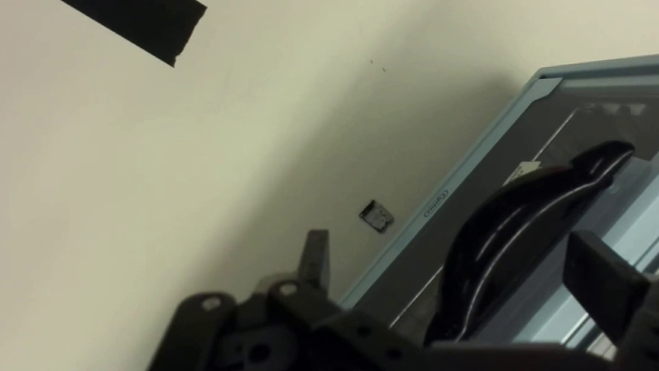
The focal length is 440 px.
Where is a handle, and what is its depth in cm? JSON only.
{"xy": [483, 236], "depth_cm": 19.7}
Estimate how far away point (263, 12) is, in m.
0.328
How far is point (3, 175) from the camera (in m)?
0.318
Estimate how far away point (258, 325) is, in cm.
11.1
